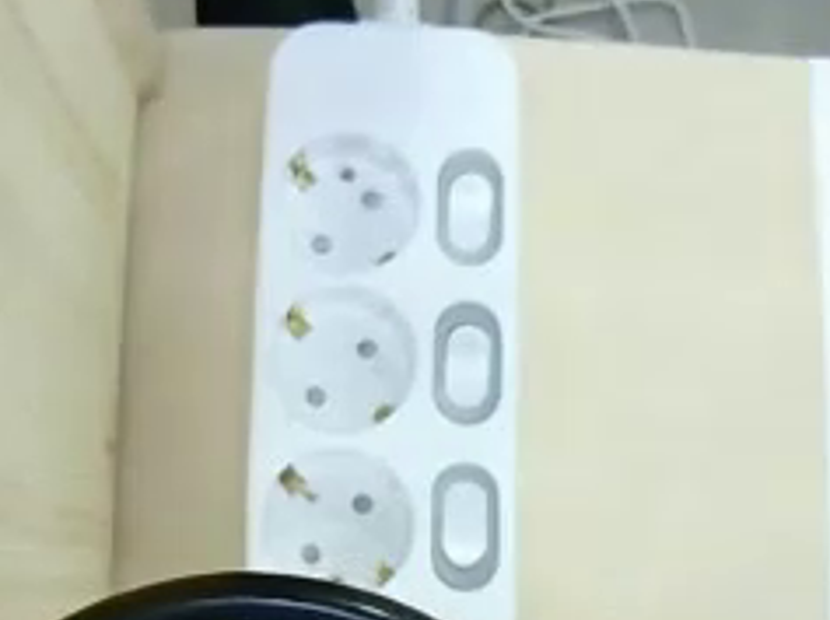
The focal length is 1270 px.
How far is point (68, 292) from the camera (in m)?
0.285
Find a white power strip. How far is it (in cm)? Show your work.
Position in the image: (383, 436)
Endpoints: (258, 338), (517, 342)
Span in pixels = √((517 - 258)² + (342 - 338)²) = 259 px
Actual span ≈ 6.8 cm
Distance = focal length · actual span / span in pixels = 1270 · 6.8 / 259 = 33.3 cm
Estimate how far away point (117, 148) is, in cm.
33.0
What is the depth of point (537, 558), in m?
0.364
